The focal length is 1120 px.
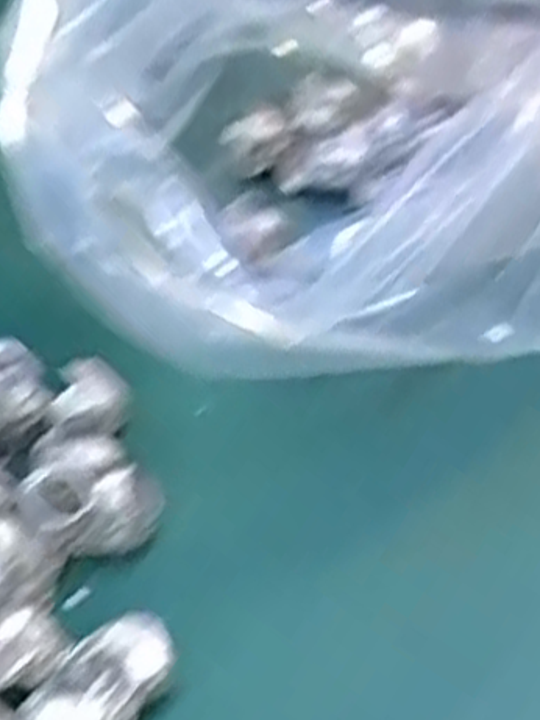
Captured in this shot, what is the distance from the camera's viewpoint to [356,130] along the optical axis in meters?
0.498

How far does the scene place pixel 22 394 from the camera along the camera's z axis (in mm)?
417

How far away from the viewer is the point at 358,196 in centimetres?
49.0

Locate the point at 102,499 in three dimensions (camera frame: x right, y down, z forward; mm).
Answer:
(-55, 47, 372)

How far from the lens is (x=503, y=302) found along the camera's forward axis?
0.435m

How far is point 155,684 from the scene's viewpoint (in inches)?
13.13

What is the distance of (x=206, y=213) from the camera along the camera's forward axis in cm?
43.5

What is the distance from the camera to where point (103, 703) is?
32.8 centimetres

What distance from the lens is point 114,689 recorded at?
33.0cm

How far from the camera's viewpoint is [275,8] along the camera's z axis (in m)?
0.561
